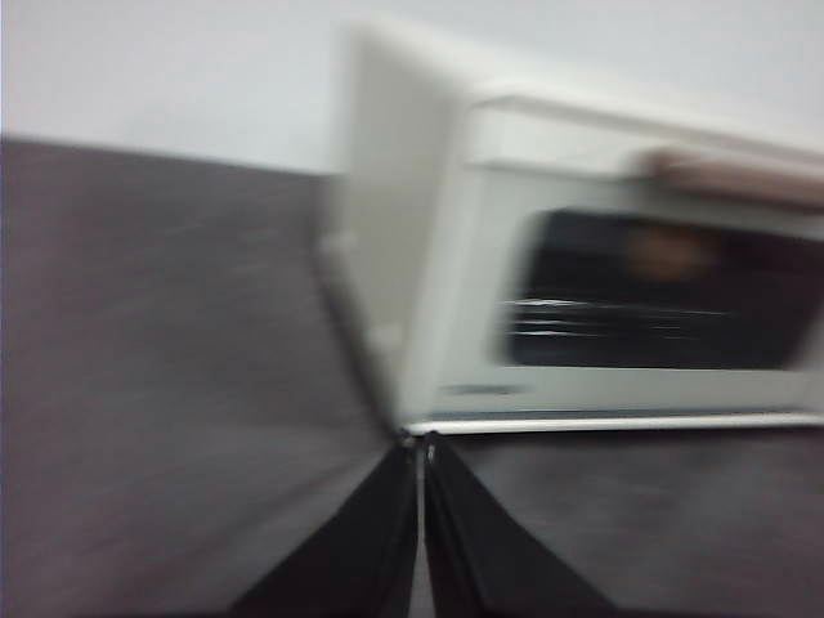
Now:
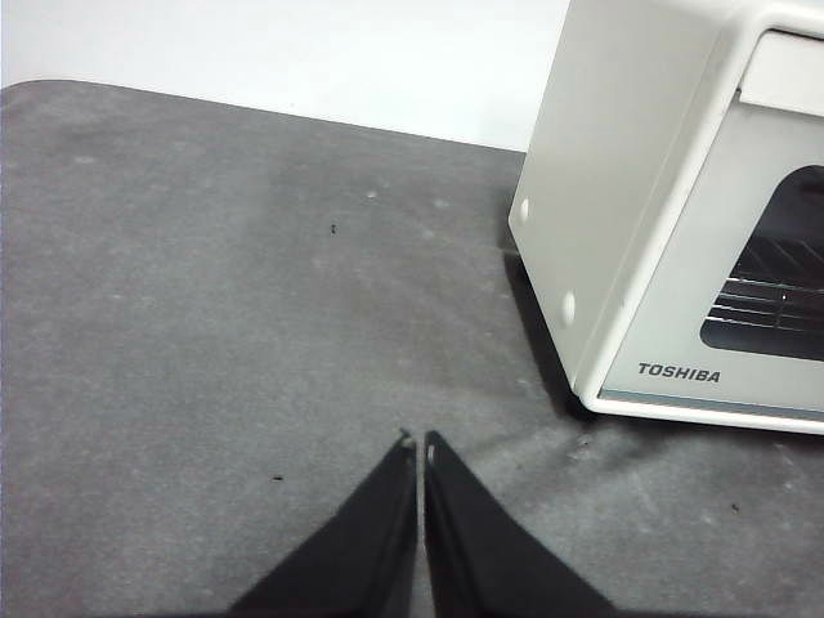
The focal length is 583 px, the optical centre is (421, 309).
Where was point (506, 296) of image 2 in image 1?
[329, 326]
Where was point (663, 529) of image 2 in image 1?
hidden
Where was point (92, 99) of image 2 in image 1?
out of view
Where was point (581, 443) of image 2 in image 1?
hidden
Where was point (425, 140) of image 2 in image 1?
[234, 166]
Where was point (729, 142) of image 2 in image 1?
[484, 195]
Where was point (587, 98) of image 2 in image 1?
[373, 143]
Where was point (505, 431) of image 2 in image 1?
[335, 465]
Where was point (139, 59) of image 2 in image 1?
out of view
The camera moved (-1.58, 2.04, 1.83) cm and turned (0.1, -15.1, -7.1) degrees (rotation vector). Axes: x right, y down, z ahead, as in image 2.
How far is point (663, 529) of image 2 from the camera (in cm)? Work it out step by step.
In image 1: hidden, so can't triangulate
Estimated depth ≈ 26.6 cm
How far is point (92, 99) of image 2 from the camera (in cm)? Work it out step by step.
In image 1: out of view, so can't triangulate
Estimated depth ≈ 60.9 cm
